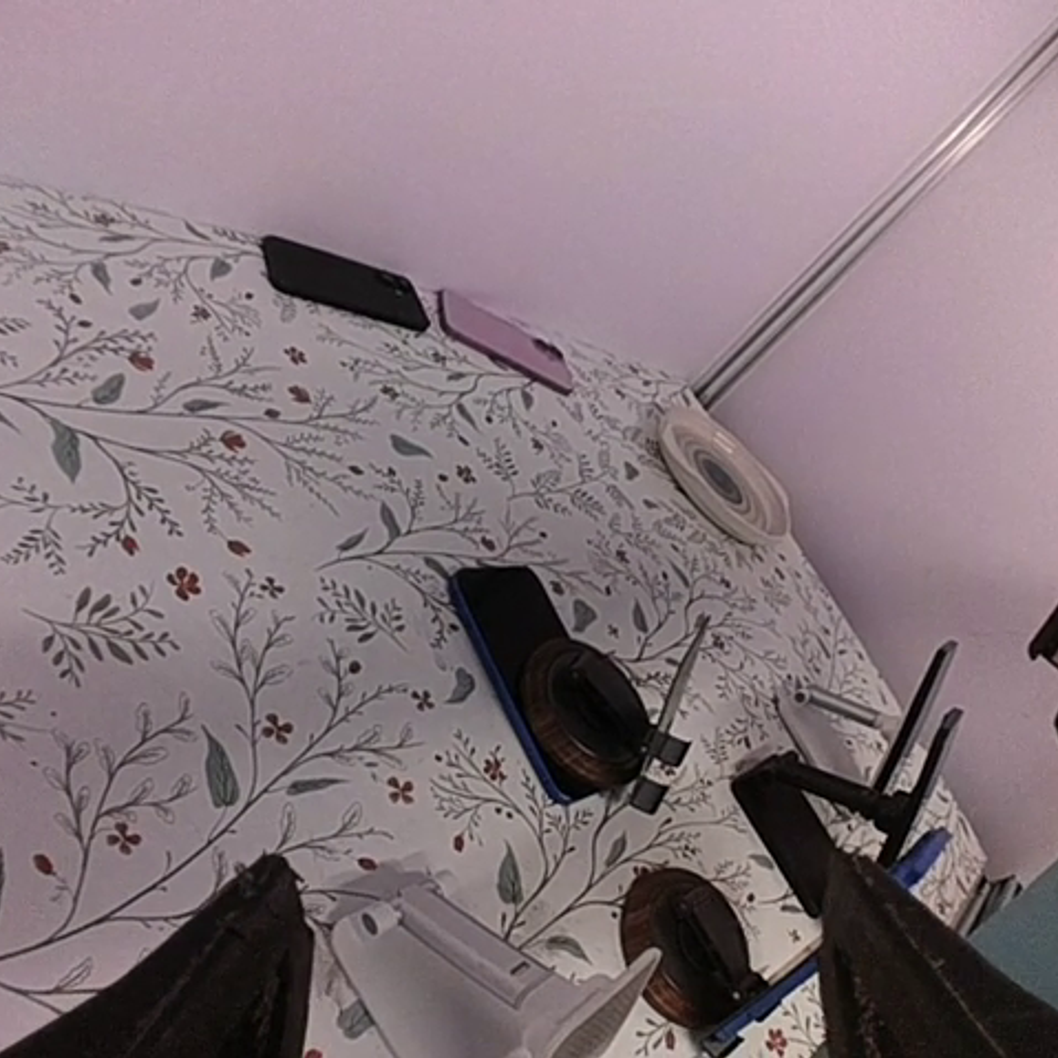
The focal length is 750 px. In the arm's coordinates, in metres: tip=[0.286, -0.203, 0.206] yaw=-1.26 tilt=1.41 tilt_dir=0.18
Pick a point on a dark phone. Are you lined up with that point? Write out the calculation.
Dark phone: pixel (504, 606)
Spot straight below the gripper: (194, 1045)
Gap right in the picture ≈ 0.100 m
Gap up in the picture ≈ 0.271 m
Picture right, in the arm's axes = (cos(yaw), sin(yaw)) = (cos(-1.26), sin(-1.26)) = (0.306, -0.952)
Picture up, in the arm's axes = (-sin(yaw), cos(yaw)) = (0.952, 0.306)
Move = gap right · picture right + gap up · picture up = 0.100 · (0.306, -0.952) + 0.271 · (0.952, 0.306) = (0.289, -0.012) m
New position = tip + move = (0.286, -0.203) + (0.289, -0.012) = (0.575, -0.215) m
Distance to move = √(0.289² + (-0.012)²) = 0.289 m
Lined up (within 0.02 m)? 0.289 ≥ 0.02, so no
